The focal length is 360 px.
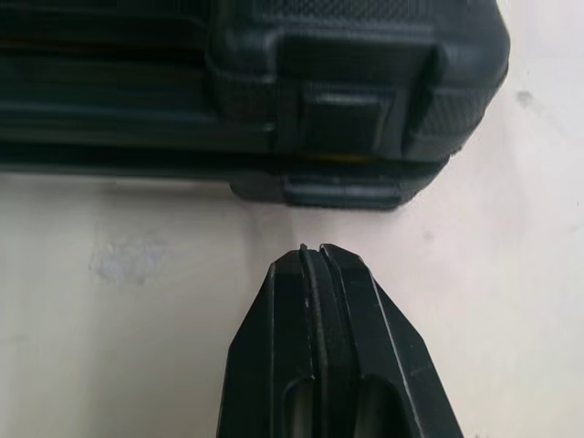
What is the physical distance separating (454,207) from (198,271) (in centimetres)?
9.0

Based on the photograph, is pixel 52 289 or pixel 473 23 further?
pixel 52 289

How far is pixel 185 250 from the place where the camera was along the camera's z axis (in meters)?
0.117

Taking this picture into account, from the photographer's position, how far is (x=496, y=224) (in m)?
0.124

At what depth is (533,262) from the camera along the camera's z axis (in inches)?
4.72

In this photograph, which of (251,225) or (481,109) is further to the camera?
(251,225)

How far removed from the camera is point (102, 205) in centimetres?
12.3

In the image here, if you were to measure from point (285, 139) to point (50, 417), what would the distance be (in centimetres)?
10.0

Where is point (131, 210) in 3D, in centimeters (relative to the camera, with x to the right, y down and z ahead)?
(-5.5, -0.3, 12.2)

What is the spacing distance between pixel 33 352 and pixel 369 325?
0.101 meters

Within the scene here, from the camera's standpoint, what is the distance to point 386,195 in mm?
109

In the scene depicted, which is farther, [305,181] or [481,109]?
[305,181]

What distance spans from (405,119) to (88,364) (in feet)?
0.357

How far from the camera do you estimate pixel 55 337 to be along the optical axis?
0.107 meters

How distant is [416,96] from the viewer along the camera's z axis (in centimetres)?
7.1

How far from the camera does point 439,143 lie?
7.9 cm

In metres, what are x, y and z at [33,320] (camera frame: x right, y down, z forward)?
(-0.079, 0.031, 0.108)
